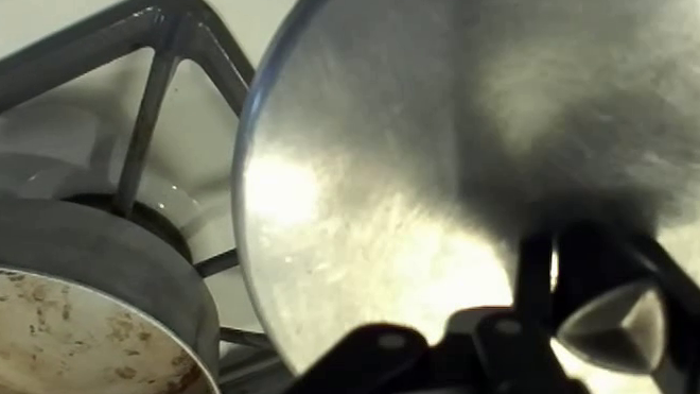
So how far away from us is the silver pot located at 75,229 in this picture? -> Roughly 12.7 inches
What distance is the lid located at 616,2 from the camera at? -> Roughly 5.7 inches
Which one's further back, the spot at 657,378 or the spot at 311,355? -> The spot at 311,355
